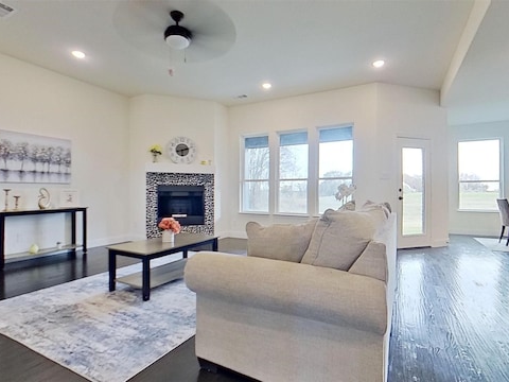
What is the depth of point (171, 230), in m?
3.521
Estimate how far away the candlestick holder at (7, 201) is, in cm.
439.8
